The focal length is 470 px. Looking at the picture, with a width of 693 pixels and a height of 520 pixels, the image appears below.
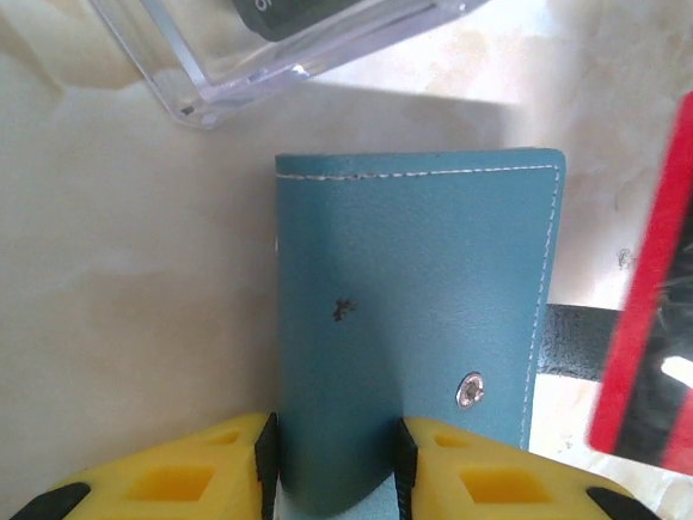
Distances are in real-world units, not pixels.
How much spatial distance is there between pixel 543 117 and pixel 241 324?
92 millimetres

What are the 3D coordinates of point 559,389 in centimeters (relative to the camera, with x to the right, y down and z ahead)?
(7.1, 4.3, 15.8)

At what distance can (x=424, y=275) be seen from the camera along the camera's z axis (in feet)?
0.282

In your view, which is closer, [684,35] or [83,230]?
[83,230]

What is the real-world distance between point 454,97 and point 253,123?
0.048m

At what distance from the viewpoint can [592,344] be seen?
0.121m

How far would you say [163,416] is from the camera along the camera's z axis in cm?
8.6

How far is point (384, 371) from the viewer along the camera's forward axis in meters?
0.086

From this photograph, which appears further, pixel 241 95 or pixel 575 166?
pixel 575 166

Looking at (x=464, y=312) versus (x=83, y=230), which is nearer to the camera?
(x=83, y=230)

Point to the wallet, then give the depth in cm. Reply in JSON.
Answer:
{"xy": [414, 323], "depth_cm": 8.7}

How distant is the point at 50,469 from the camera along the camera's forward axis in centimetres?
7.8

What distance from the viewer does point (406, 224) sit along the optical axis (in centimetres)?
8.0

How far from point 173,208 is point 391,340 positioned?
44mm

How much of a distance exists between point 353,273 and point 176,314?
0.033m

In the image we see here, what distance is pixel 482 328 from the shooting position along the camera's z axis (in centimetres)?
10.0

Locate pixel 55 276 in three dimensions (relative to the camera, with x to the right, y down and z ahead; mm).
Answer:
(-45, 3, 72)

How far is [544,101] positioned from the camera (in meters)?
0.121
